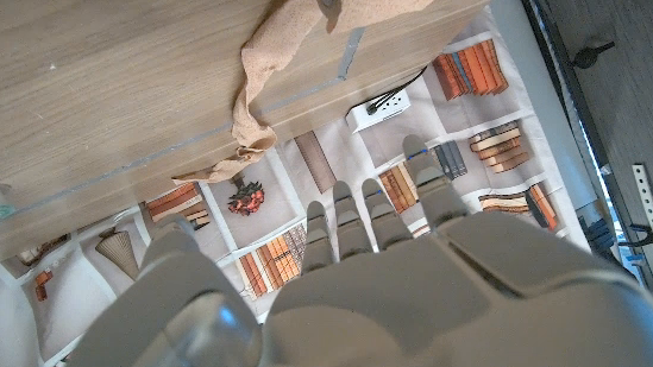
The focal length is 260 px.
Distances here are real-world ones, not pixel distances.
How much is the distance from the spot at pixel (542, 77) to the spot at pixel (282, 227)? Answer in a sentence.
The actual distance between the spot at pixel (542, 77) and the spot at pixel (282, 227) is close to 1.618 m.
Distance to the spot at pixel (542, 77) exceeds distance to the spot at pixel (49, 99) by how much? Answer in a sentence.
Seen from the camera, the spot at pixel (542, 77) lies further off than the spot at pixel (49, 99) by about 1.286 m.
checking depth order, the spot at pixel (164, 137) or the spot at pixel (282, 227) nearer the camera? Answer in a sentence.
Between the spot at pixel (164, 137) and the spot at pixel (282, 227), the one closer to the camera is the spot at pixel (164, 137).
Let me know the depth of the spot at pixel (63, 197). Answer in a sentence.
The scene depth at the spot at pixel (63, 197) is 0.377 m.
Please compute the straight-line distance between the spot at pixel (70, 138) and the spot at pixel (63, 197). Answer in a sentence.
Between the spot at pixel (70, 138) and the spot at pixel (63, 197), the distance is 0.206 m.
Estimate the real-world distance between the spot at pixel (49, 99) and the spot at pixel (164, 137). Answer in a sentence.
A straight line from the spot at pixel (49, 99) to the spot at pixel (164, 137) would be 0.150 m long.
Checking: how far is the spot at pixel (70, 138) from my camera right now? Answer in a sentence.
The camera sees the spot at pixel (70, 138) at a depth of 0.245 m.
